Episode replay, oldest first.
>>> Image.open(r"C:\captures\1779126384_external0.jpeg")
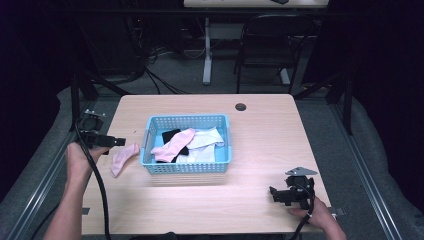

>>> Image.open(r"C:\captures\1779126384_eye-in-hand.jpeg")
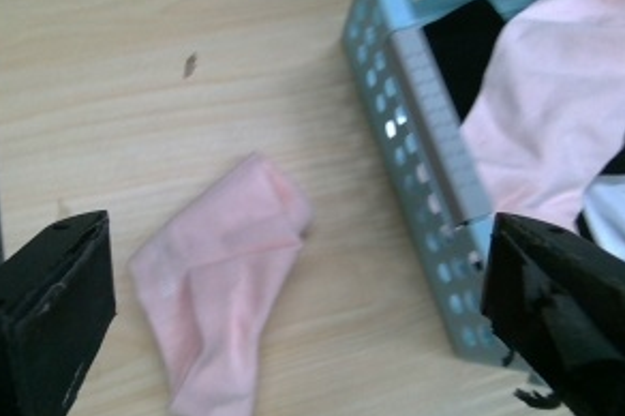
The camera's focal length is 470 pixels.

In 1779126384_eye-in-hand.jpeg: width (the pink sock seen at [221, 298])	7.0 centimeters
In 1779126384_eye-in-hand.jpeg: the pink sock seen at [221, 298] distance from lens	23.1 centimeters
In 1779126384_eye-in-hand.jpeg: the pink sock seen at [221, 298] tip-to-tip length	12.7 centimeters
